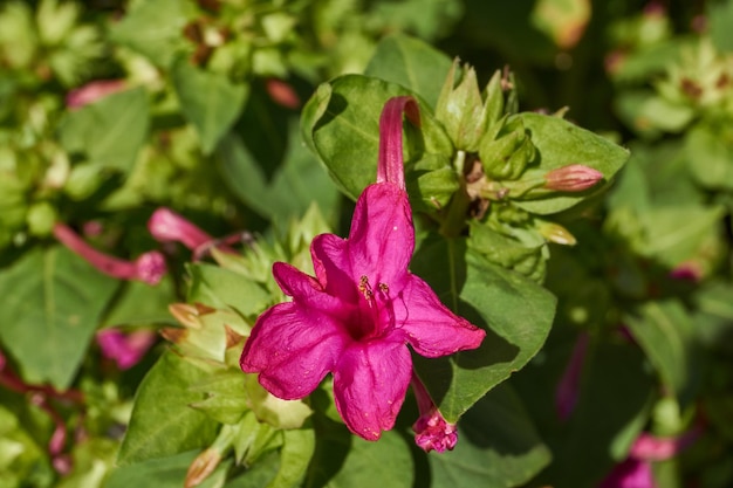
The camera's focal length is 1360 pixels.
Query: What's the as-the-crow-flies distance from the mirabilis jalapa flower seen at (x=360, y=306) to the flower petal seen at (x=293, y=349)? [m]
Result: 0.014
Query: Tell which is farther away: the surface at (x=446, y=226) or the flower petal seen at (x=293, y=349).
Result: surface at (x=446, y=226)
Query: Compute the norm of the vector from the flower center seen at (x=371, y=310) to the broad green leaf seen at (x=486, y=309). [m]
Result: 0.021
Query: What's the depth to the mirabilis jalapa flower seen at (x=360, y=306)? [m]
Result: 0.187
Query: What distance is the broad green leaf seen at (x=486, y=309) from the camera at? [m]
Result: 0.198
Query: From this vantage point, how far off is the flower center? [m]
Result: 0.185
